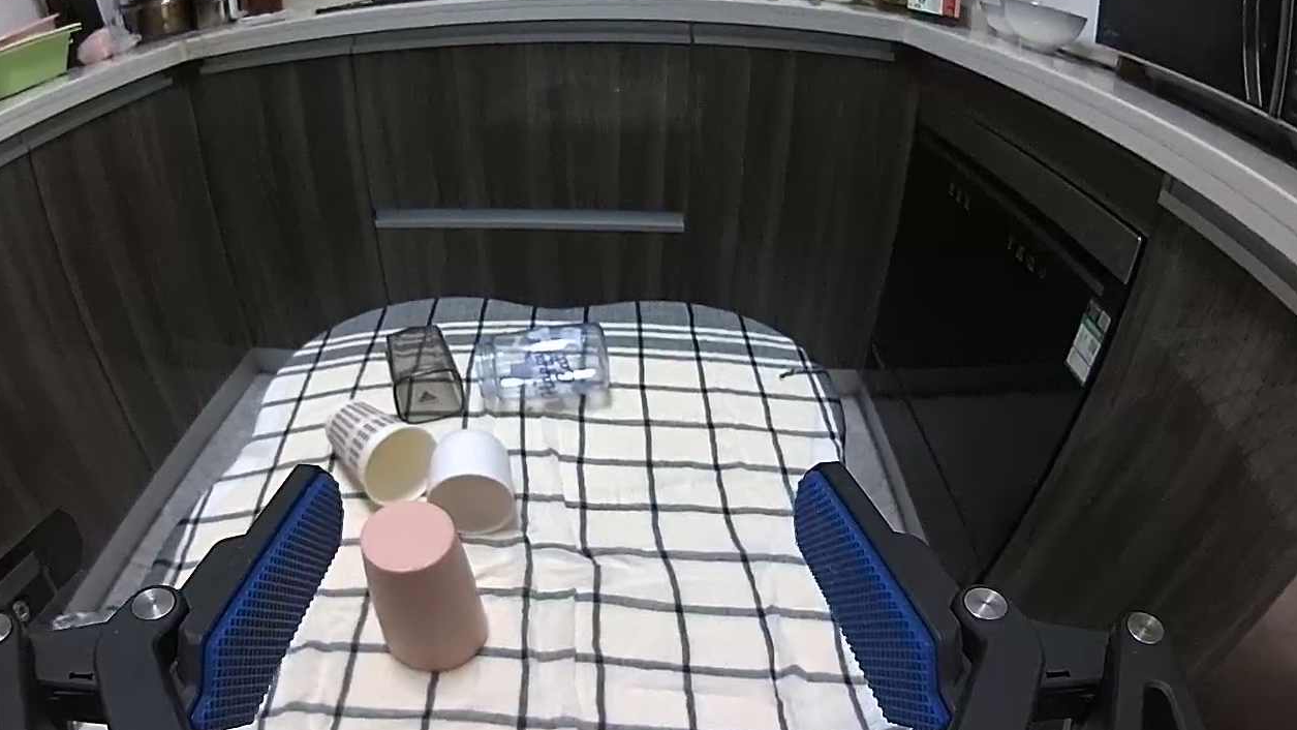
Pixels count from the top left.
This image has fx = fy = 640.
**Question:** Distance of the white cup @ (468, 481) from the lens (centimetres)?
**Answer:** 45.2

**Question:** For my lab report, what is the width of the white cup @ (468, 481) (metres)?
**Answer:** 0.062

